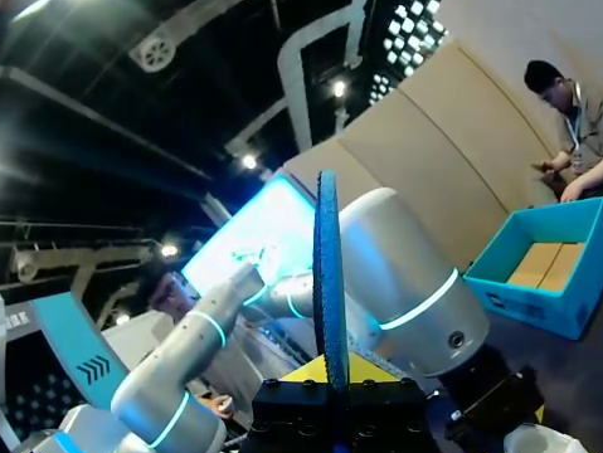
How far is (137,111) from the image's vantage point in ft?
11.125

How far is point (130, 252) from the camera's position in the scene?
18.444ft

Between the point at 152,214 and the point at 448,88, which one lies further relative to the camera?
the point at 152,214

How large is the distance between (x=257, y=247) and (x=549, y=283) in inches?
66.90

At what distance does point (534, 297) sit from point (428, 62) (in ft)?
8.313

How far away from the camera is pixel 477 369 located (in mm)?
191

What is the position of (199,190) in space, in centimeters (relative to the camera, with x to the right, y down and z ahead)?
(-235.3, -85.7, 576.9)

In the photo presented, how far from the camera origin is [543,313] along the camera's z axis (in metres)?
0.347

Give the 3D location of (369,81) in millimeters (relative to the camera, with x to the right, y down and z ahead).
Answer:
(1419, -3394, 5317)

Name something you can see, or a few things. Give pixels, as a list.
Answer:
- insole (330,287)

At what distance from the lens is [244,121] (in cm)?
529.1

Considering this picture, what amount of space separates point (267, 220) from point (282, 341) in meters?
1.076

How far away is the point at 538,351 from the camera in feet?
1.124

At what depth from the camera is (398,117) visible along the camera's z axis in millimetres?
2223

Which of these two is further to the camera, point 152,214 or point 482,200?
point 152,214

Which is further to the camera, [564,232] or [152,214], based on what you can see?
[152,214]

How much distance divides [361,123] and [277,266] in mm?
1490

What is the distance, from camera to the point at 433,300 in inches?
7.93
